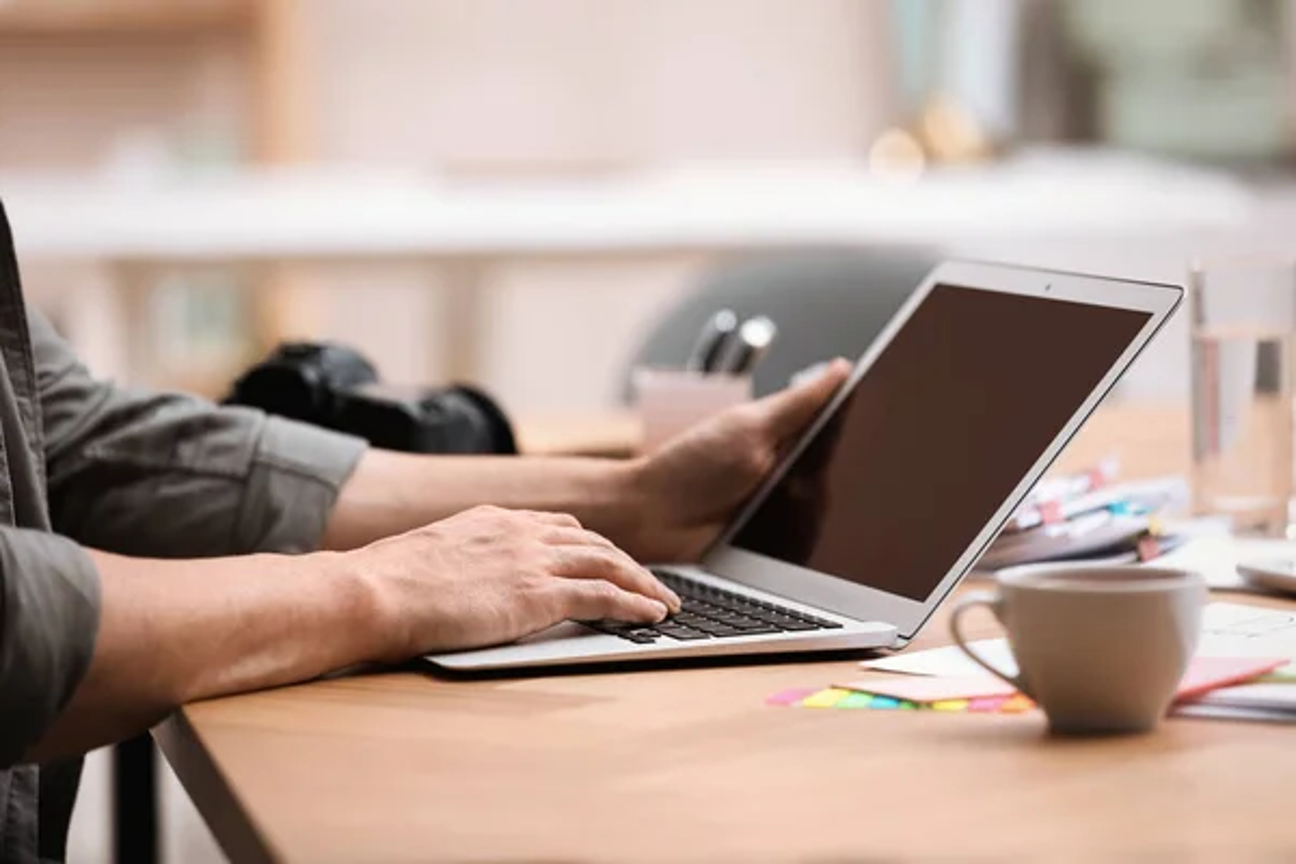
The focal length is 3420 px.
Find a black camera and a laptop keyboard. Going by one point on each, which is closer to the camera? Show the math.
Black camera: pixel (372, 402), depth ≈ 221.0 cm
Laptop keyboard: pixel (713, 616), depth ≈ 175.4 cm
Depths: 175.4 < 221.0
Answer: laptop keyboard
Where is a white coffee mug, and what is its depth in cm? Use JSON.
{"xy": [1096, 640], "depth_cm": 149.9}
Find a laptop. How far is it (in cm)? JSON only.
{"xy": [893, 476], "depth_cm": 184.2}
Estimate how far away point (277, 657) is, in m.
1.628
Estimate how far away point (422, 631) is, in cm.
166.8
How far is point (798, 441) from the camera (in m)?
1.974
